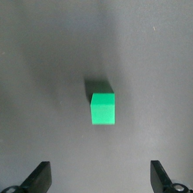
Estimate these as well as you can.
**Question:** Give me the range from the camera to the green cube seen at column 102, row 108.
**Answer:** 252 mm.

